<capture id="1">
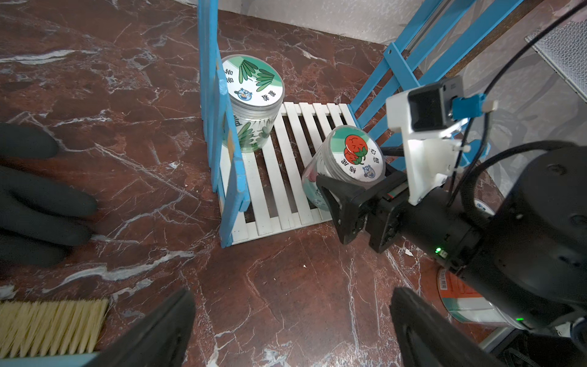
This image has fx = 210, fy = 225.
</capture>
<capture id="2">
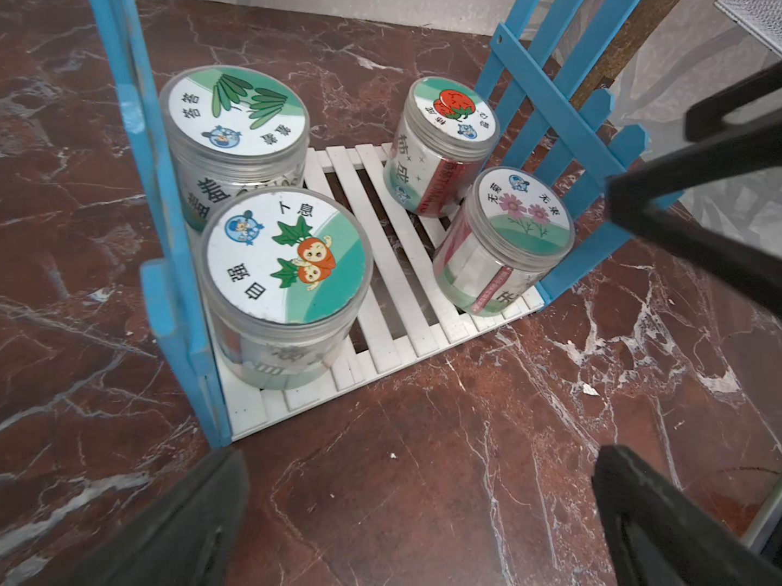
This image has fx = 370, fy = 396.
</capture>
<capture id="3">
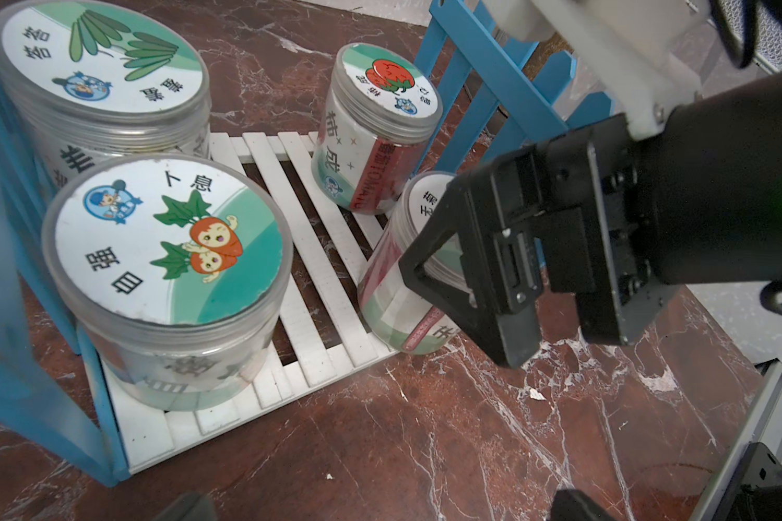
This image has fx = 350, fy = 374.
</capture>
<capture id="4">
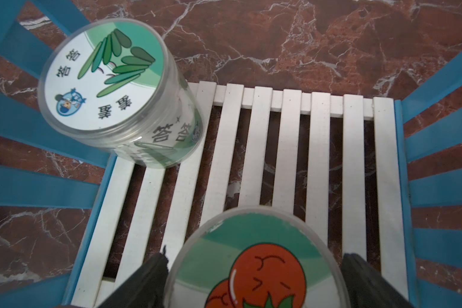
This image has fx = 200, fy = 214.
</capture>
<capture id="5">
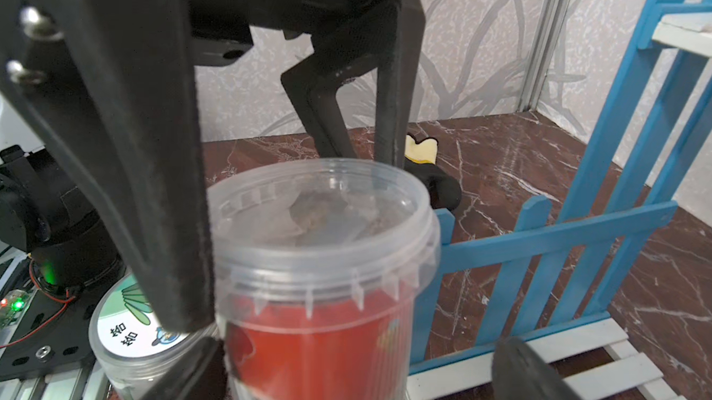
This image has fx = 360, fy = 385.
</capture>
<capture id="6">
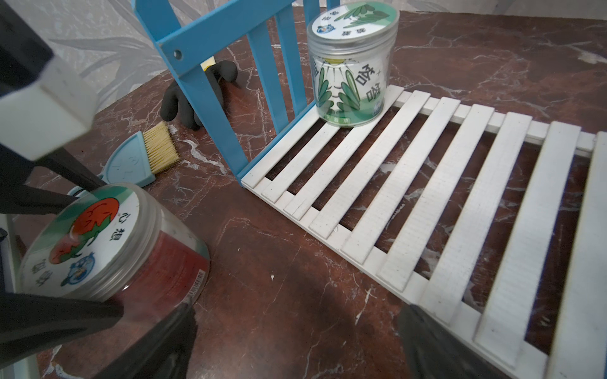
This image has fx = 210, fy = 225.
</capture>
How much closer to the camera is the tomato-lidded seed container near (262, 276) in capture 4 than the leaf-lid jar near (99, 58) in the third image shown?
7.3 centimeters

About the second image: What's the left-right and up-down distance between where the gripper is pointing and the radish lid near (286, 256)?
6.6 centimeters left, 0.6 centimeters up

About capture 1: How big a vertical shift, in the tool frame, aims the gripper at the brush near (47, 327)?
9.5 centimeters down

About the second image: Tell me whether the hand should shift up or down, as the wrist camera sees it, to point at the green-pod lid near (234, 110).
up

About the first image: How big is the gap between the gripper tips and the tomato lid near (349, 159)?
18.1 centimeters

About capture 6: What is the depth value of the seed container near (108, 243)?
13.2 centimeters

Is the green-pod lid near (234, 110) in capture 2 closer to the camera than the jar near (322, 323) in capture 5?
no

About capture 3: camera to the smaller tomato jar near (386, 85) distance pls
24.9 centimeters

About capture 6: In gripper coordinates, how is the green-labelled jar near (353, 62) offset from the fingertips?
4.9 centimeters right, 9.9 centimeters up, 15.7 centimeters forward

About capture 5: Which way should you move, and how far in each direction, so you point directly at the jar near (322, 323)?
0.8 centimeters left, 2.3 centimeters up

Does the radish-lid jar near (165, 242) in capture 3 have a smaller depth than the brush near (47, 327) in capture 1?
yes

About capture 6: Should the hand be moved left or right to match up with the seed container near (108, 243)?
left

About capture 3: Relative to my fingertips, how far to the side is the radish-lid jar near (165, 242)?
8.1 centimeters left

